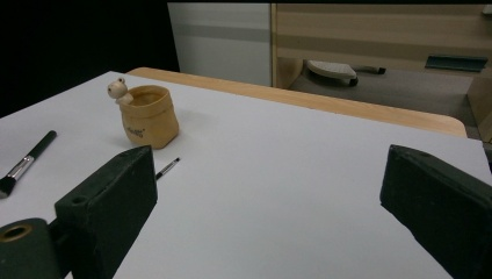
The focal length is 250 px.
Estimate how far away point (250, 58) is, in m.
1.591
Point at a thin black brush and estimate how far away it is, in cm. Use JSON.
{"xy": [167, 169], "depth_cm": 35.0}
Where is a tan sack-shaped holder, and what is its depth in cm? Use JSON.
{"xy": [147, 115], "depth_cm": 35.4}
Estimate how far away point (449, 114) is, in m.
1.491
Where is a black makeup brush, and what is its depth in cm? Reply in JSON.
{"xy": [22, 163], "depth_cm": 36.8}
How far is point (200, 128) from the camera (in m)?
0.431
